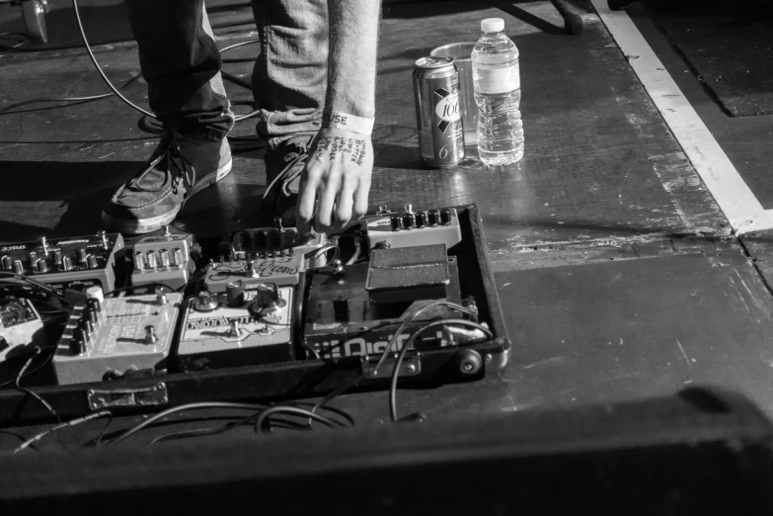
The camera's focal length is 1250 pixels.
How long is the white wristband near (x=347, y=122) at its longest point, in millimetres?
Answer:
57 millimetres.
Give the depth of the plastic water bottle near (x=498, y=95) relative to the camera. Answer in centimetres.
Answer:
190.6 centimetres.
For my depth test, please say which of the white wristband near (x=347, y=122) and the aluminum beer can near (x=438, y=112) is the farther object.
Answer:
The aluminum beer can.
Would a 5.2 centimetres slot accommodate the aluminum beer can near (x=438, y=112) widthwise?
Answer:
No.
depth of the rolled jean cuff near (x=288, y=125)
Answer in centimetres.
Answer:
182.9 centimetres.
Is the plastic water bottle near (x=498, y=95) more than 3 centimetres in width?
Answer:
Yes.
